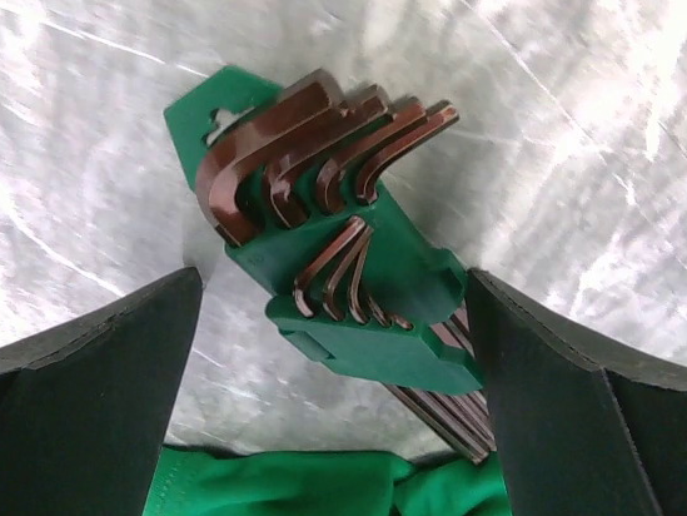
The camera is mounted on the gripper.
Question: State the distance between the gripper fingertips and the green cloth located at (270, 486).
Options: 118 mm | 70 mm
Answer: 118 mm

